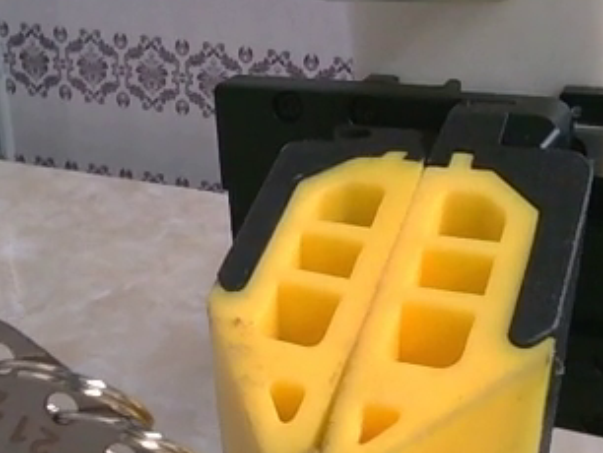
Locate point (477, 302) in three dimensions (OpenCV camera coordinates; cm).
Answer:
(2.4, 1.1, 10.7)

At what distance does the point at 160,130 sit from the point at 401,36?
2.032ft

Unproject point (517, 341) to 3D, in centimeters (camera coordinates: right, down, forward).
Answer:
(2.8, 1.5, 10.1)

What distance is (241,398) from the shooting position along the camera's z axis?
4.06 inches

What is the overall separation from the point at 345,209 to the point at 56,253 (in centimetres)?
47.8

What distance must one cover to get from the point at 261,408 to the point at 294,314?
0.019m

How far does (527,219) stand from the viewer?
0.384ft

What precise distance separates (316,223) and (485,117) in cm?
3.7

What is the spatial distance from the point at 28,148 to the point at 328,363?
752mm

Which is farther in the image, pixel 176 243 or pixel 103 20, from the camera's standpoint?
pixel 103 20

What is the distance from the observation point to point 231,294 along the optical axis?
0.115m

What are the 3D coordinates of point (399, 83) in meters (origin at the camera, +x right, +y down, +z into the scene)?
(0.019, -0.028, 0.157)

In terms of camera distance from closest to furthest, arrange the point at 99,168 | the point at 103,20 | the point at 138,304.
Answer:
1. the point at 138,304
2. the point at 103,20
3. the point at 99,168

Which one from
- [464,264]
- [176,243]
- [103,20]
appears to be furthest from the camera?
[103,20]

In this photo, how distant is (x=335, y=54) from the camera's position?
27.11 inches

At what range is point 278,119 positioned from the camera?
6.25 inches

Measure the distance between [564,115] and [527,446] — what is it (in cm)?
6.1

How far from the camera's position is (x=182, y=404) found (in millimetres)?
429

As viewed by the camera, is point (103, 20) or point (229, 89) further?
point (103, 20)

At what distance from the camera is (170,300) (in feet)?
1.718

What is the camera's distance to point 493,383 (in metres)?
0.098

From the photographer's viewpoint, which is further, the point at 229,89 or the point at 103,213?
the point at 103,213

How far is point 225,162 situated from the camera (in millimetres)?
167
